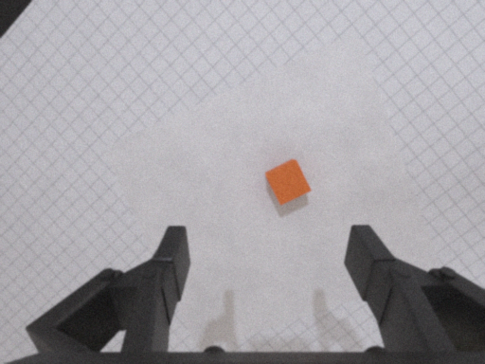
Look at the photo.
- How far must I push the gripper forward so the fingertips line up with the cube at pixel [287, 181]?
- 12.7 cm ahead.
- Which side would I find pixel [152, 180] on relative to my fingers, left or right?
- I'd say left.
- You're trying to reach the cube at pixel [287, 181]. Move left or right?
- My answer: right.
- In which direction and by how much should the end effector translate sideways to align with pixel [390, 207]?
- That's 14.8 cm to the right.
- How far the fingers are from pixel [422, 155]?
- 23.6 cm.
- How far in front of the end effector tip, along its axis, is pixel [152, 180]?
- That'd be 16.7 cm.
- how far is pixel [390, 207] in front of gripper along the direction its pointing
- Roughly 14.2 cm.
